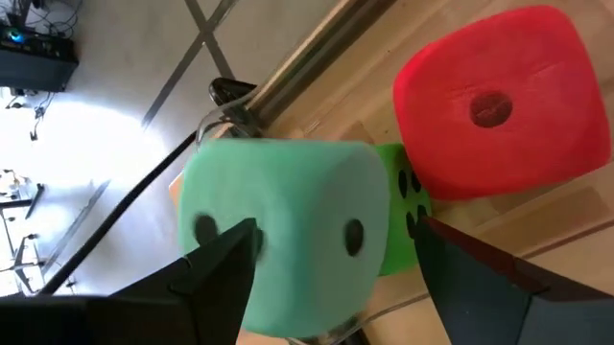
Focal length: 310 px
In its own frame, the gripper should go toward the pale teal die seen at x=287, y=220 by 0.7 in left and 0.1 in up.
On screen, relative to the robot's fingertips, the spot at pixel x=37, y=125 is higher.
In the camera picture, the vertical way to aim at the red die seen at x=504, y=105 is up.
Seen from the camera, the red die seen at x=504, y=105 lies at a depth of 5.4 in.
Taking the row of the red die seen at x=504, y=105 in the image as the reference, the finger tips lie below it.
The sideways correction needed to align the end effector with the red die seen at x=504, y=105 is 3.0 in right.
